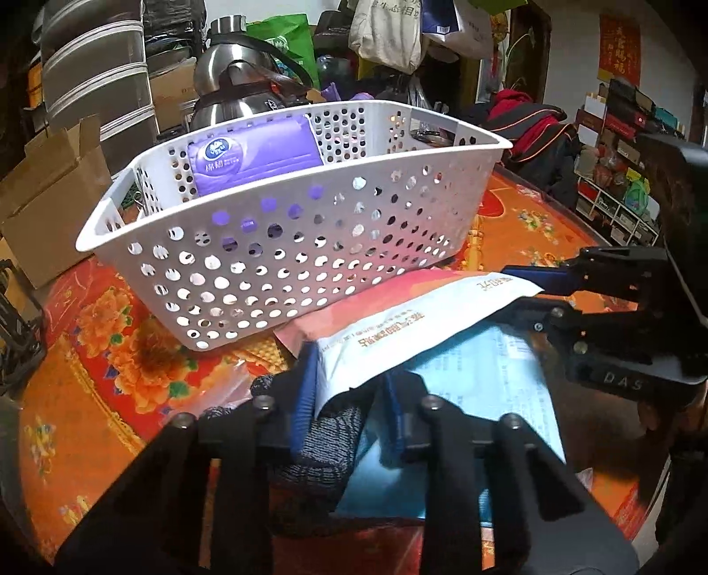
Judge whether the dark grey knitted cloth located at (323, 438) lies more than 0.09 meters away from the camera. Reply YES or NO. YES
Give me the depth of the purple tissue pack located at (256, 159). 0.237 meters
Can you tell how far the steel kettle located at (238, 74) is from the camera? 0.298 meters
